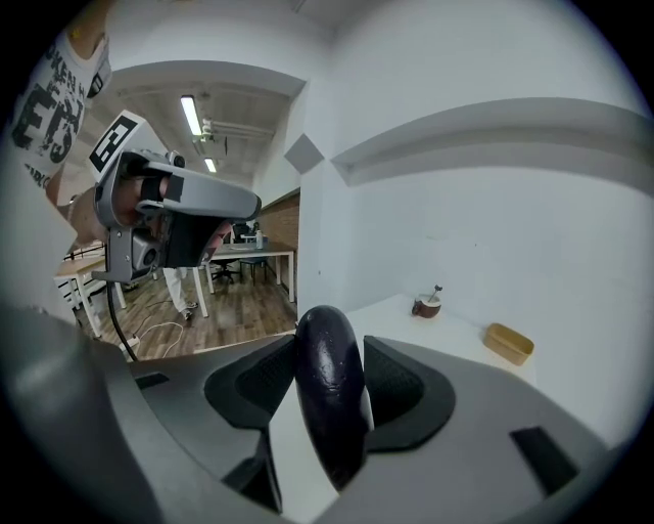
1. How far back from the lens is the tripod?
Not found.
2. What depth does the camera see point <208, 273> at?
2276 millimeters.
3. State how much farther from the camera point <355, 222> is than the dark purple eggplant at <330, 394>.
915 millimeters.
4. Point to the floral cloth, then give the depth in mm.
Not visible.
